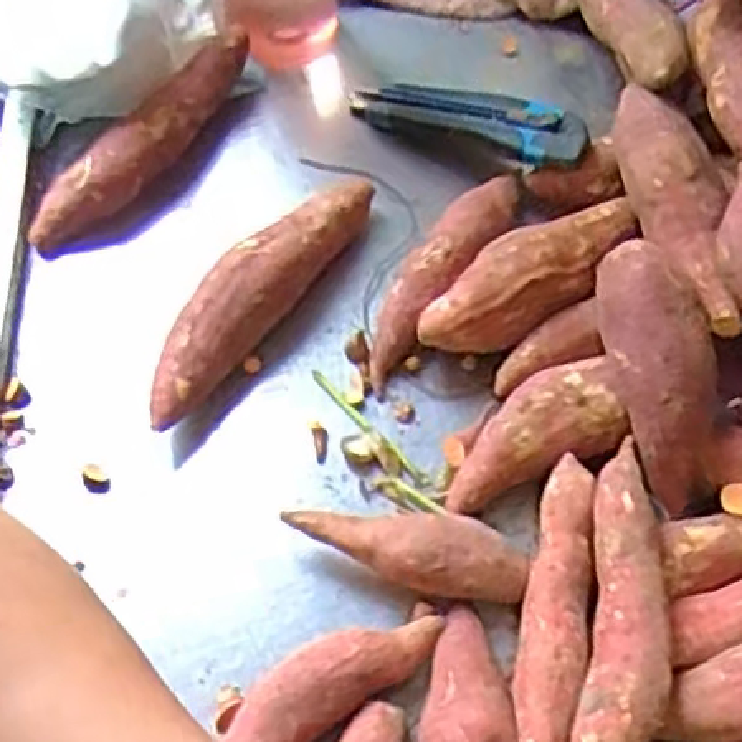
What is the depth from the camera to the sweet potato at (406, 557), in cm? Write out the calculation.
Edge pixels: (285, 523), (528, 556)
Real span across the view ≈ 12.4 cm
Span in pixels = √((528 - 285)² + (556 - 523)²) = 245 px
Focal length ≈ 1030 px
Depth = focal length · real span / span in pixels = 1030 · 12.4 / 245 = 52.1 cm
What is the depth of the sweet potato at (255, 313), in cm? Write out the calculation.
Edge pixels: (371, 183), (150, 423)
Real span across the view ≈ 18.2 cm
Span in pixels = √((371 - 150)² + (423 - 183)²) = 326 px
Depth = focal length · real span / span in pixels = 1030 · 18.2 / 326 = 57.5 cm
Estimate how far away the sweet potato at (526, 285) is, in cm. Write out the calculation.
Edge pixels: (422, 347), (629, 206)
Real span across the view ≈ 13.9 cm
Span in pixels = √((629 - 422)² + (347 - 206)²) = 250 px
Depth = focal length · real span / span in pixels = 1030 · 13.9 / 250 = 57.3 cm
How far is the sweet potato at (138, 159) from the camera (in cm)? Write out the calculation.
Edge pixels: (31, 247), (247, 50)
Real span across the view ≈ 17.5 cm
Span in pixels = √((247 - 31)² + (247 - 50)²) = 292 px
Depth = focal length · real span / span in pixels = 1030 · 17.5 / 292 = 61.7 cm
